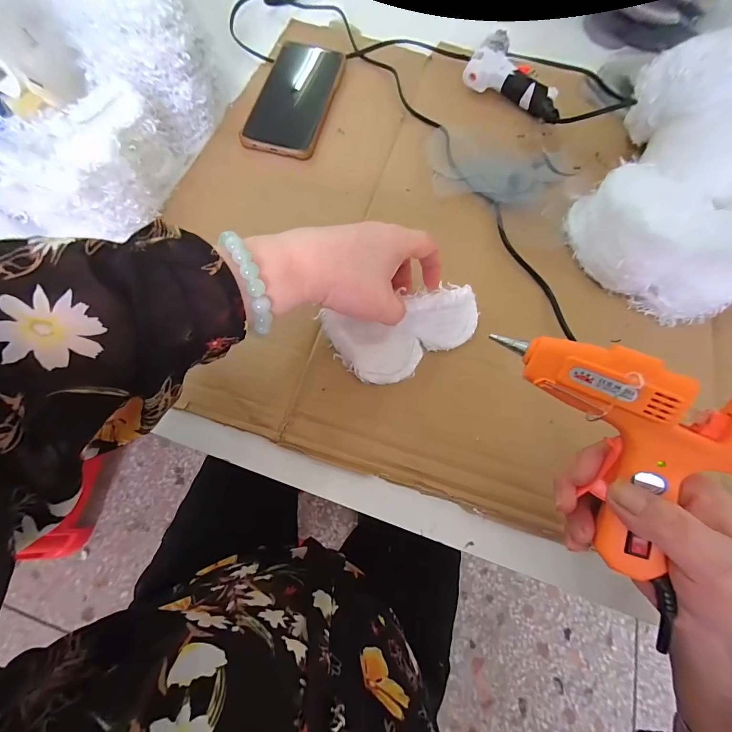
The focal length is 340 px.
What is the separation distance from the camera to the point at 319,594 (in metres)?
0.292

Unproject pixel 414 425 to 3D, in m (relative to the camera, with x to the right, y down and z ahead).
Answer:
(0.040, 0.049, 0.280)

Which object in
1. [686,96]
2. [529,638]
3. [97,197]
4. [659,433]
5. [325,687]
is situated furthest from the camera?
[529,638]

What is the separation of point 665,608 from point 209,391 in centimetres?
32.7

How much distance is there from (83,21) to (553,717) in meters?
1.479

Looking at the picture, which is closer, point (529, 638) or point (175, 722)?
point (175, 722)

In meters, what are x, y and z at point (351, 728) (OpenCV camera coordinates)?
(-0.008, 0.214, 0.202)

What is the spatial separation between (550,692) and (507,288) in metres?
1.091

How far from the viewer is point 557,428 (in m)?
0.275

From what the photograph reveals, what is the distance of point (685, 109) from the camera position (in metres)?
0.341

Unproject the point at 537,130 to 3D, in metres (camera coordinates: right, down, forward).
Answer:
(0.204, -0.281, 0.410)

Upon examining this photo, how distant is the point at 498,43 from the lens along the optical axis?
421 millimetres

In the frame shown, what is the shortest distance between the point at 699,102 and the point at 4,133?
61.8 centimetres

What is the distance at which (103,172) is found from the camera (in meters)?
0.286

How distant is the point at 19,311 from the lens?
13.5 centimetres

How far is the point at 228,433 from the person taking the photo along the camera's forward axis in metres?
0.274

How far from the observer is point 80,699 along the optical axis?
18.4 centimetres

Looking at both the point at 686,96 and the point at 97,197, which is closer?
the point at 97,197

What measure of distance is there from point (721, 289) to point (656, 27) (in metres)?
0.460

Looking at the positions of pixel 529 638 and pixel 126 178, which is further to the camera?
pixel 529 638

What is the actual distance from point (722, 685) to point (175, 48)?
2.033 feet

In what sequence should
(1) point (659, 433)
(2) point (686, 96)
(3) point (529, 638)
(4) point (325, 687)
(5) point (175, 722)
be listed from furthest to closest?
1. (3) point (529, 638)
2. (2) point (686, 96)
3. (4) point (325, 687)
4. (1) point (659, 433)
5. (5) point (175, 722)

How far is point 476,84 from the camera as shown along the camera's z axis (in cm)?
40.6
